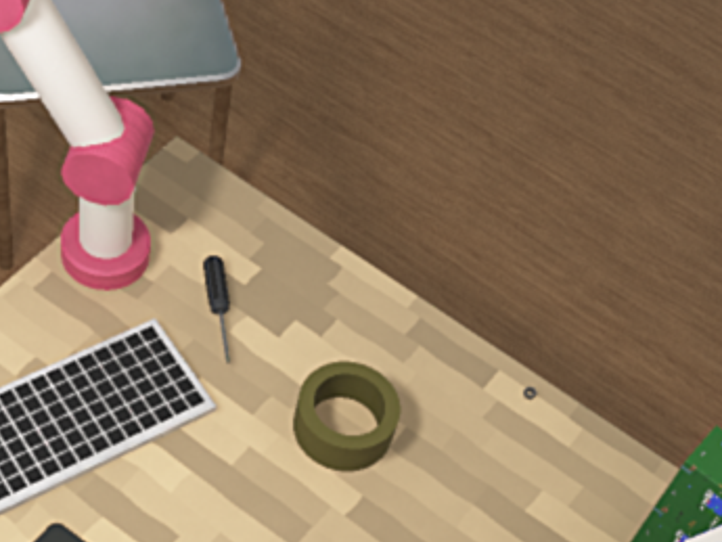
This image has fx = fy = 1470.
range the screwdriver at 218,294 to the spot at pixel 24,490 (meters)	0.32
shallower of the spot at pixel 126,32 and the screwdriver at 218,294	screwdriver at 218,294
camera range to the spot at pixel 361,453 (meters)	1.51
